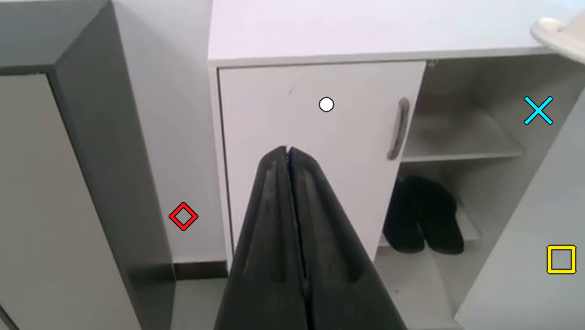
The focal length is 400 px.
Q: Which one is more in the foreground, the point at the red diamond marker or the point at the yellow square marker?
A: the point at the yellow square marker
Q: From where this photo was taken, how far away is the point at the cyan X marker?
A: 0.594 metres
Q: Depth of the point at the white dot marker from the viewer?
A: 0.462 metres
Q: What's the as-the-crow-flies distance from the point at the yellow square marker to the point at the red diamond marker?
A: 0.688 metres
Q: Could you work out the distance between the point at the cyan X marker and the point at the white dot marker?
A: 0.326 metres
